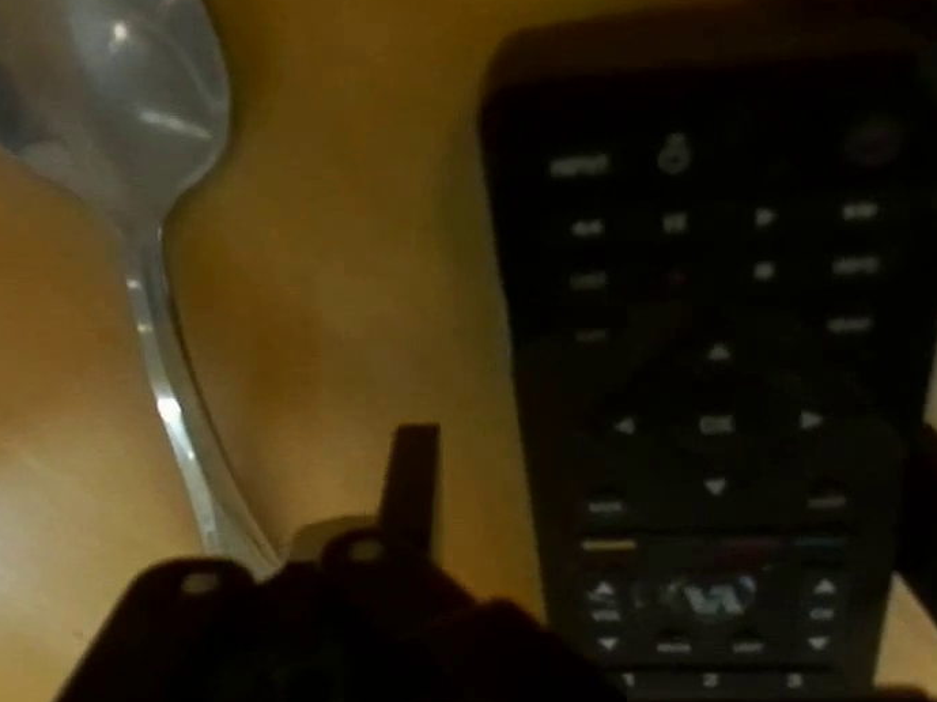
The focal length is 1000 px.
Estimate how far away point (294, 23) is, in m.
0.13
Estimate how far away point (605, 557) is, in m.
0.15
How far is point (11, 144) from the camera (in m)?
0.14
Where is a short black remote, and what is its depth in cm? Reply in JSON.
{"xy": [725, 197], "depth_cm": 11.7}
